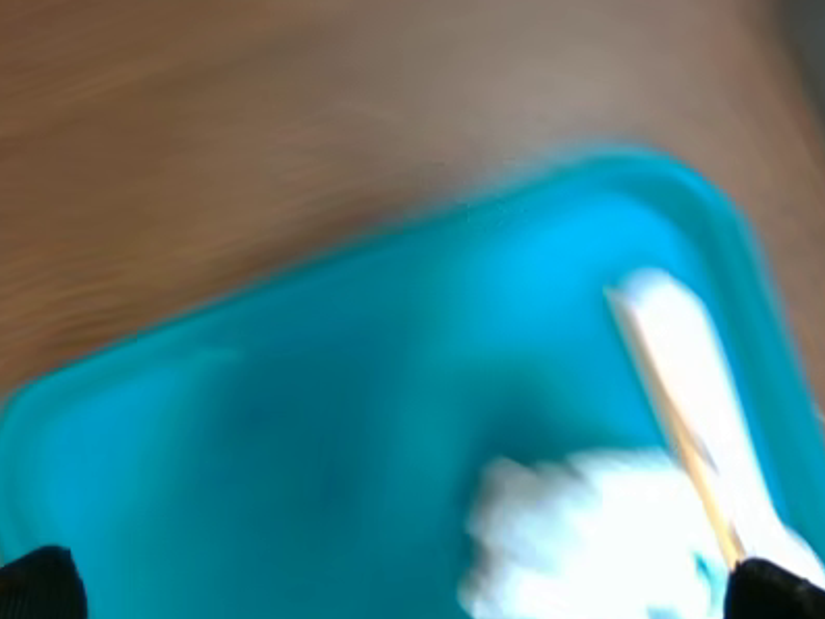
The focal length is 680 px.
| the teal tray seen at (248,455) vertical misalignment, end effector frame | Down 3.3 inches |
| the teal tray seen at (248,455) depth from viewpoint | 10.4 inches |
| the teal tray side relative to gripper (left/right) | Left |
